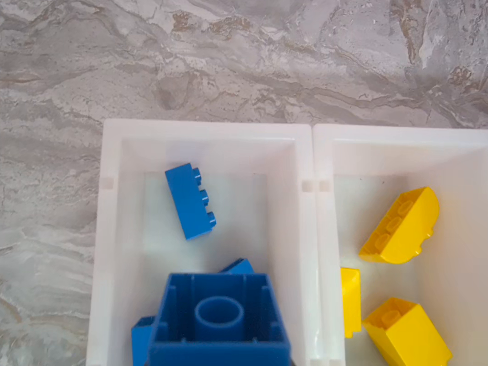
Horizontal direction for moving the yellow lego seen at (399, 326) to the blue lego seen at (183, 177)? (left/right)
Left.
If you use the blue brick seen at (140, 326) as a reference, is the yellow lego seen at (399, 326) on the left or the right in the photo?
Right.
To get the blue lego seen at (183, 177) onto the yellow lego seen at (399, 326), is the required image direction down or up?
Down.
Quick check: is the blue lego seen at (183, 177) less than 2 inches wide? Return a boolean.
True
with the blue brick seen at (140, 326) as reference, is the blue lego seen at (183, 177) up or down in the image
Up.
